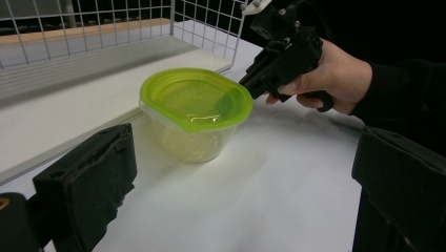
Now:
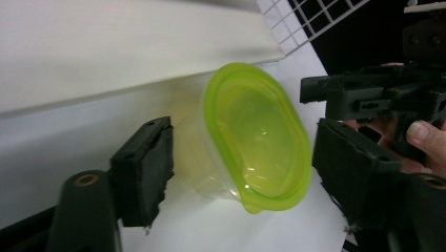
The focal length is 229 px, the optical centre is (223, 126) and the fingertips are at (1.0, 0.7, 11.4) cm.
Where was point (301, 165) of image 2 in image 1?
[240, 96]
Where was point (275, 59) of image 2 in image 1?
[224, 67]
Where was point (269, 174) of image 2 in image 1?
[219, 112]
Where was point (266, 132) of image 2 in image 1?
[202, 96]
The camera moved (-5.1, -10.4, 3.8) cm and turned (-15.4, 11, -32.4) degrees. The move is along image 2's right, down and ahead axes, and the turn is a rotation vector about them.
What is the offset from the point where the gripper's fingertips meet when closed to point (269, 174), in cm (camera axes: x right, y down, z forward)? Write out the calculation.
Same point in image 1: (219, 112)
Lens distortion: small
Without the rotation = (219, 112) rotated by (15.4, -11, 32.4) degrees = (202, 37)
Parallax in y = 37 − 174 = -137 px
Pixels from centre = 37 − 126 = -89 px
Depth = (focal length × move down − pixels from centre × move ahead) ÷ parallax = (229 × (-10.4) − (-89) × 3.8) ÷ (-137) = (-2381.6 − (-338.2)) ÷ (-137) = -2043.4 ÷ (-137) = 14.9 cm
Right of the camera = (x − centre x) × depth ÷ focal length = (269 − 223) × 14.9 ÷ 229 = 3.0 cm
Down from the camera = (y − centre y) × depth ÷ focal length = (174 − 126) × 14.9 ÷ 229 = 3.1 cm
Offset = (right, down, depth) − fingertips = (3.0, 3.1, 14.9) − (1.0, 0.7, 11.4) = (2.0, 2.4, 3.5) cm
Between the fingers? no
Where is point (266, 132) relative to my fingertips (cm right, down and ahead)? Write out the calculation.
Same point in image 1: (202, 96)
Lens distortion: small
Without the rotation = (202, 96) rotated by (15.4, -11, 32.4) degrees = (195, 10)
Parallax in y = 10 − 132 = -122 px
Pixels from centre = 10 − 126 = -116 px
Depth = (focal length × move down − pixels from centre × move ahead) ÷ parallax = (229 × (-10.4) − (-116) × 3.8) ÷ (-122) = (-2381.6 − (-440.8)) ÷ (-122) = -1940.8 ÷ (-122) = 15.9 cm
Right of the camera = (x − centre x) × depth ÷ focal length = (266 − 223) × 15.9 ÷ 229 = 3.0 cm
Down from the camera = (y − centre y) × depth ÷ focal length = (132 − 126) × 15.9 ÷ 229 = 0.4 cm
Offset = (right, down, depth) − fingertips = (3.0, 0.4, 15.9) − (1.0, 0.7, 11.4) = (2.0, -0.3, 4.5) cm
Between the fingers? no
